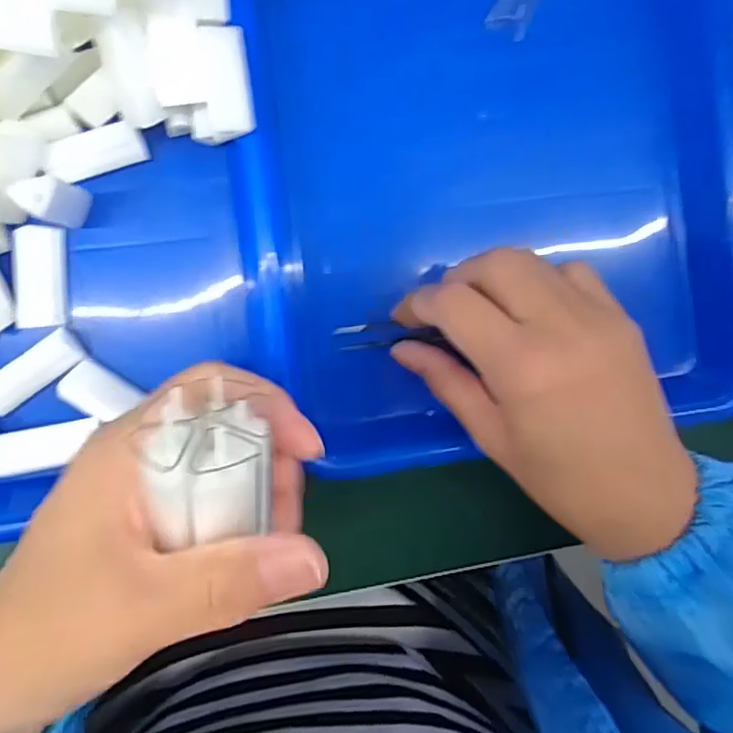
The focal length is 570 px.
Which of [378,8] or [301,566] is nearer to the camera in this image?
[301,566]

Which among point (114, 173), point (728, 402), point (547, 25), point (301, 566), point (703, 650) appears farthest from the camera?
point (728, 402)

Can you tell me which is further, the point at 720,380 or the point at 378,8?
the point at 720,380

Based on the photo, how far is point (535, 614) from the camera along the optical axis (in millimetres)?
322

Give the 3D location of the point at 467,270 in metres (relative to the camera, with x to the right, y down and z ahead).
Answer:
(0.043, -0.043, 0.243)

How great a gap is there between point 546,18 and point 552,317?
172 mm

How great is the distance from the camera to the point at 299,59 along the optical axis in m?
0.269

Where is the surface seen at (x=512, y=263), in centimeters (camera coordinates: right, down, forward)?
(6.1, -4.5, 24.0)

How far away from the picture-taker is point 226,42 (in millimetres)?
224

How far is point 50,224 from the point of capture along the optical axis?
0.821 feet

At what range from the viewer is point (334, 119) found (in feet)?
0.934

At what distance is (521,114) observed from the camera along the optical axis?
296mm

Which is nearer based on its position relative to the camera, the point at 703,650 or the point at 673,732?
the point at 703,650

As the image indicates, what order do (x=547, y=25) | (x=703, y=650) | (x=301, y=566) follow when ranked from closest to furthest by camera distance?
1. (x=301, y=566)
2. (x=703, y=650)
3. (x=547, y=25)

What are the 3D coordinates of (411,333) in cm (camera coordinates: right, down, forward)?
(2.1, -1.8, 27.6)

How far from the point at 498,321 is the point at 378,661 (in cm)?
19.0

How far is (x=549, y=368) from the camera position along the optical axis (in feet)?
0.740

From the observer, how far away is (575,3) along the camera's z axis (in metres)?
0.280

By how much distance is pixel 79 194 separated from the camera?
0.251 m

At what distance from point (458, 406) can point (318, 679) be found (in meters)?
0.148

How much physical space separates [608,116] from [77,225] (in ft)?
0.911

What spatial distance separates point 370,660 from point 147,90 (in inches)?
11.55

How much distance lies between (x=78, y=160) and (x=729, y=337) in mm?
333
